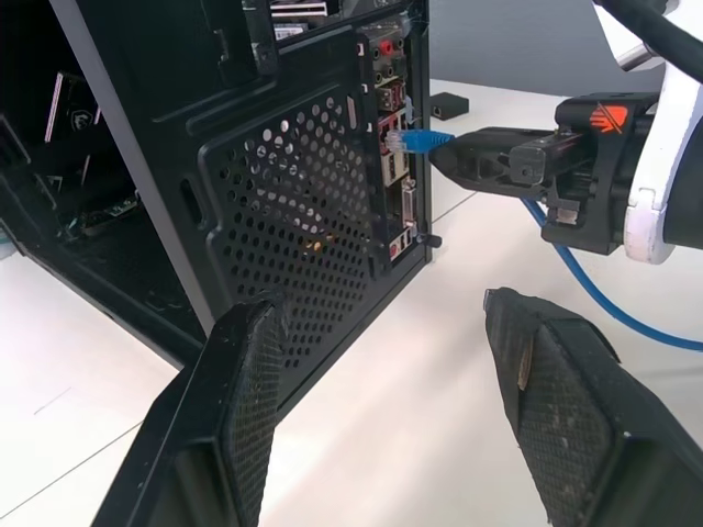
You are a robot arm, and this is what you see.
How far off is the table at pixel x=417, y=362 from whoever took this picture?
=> 284 millimeters.
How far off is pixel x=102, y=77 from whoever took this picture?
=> 133 millimeters.
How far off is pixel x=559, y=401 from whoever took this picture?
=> 69 millimeters.
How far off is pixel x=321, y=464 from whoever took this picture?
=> 235 millimeters.
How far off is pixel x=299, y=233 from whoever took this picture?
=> 219 millimeters.
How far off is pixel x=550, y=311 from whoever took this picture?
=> 80 millimeters.
